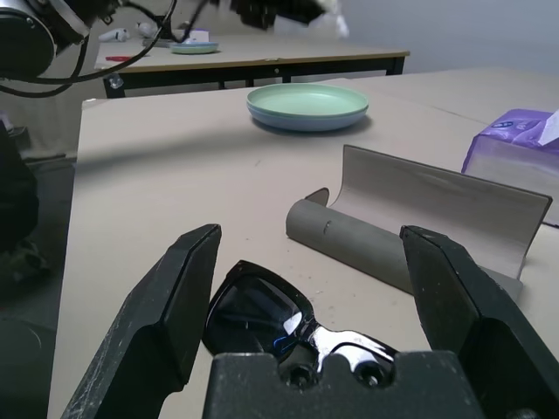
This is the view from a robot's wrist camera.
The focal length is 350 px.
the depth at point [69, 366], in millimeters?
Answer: About 162 mm from the camera.
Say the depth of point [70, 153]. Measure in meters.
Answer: 2.211 m.
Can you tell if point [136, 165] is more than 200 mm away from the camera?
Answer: yes
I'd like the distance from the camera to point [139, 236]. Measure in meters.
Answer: Depth: 0.256 m.
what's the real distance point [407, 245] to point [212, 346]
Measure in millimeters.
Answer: Just about 110 mm.
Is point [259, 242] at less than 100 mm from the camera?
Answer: no
